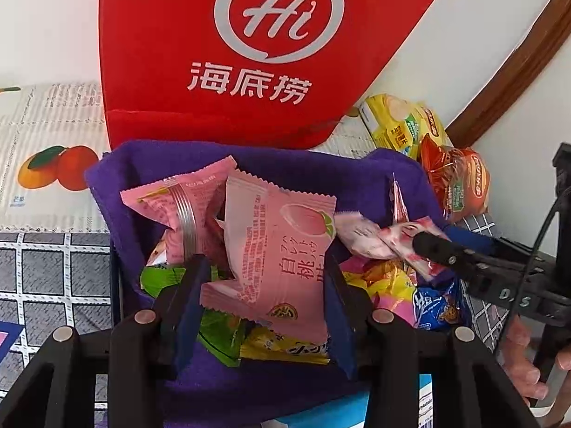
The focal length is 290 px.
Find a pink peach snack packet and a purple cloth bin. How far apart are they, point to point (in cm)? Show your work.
Pink peach snack packet: pixel (279, 234), depth ≈ 11.7 cm
Purple cloth bin: pixel (212, 396), depth ≈ 15.8 cm
Difference in the image plane ≈ 13.1 cm
Depth difference = 15.8 - 11.7 = 4.1 cm
Total distance = sqrt(difference in the image plane^2 + depth difference^2) = sqrt(13.1^2 + 4.1^2) = 13.7 cm
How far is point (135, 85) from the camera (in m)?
0.188
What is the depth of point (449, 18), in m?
0.304
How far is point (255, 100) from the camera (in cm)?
22.6
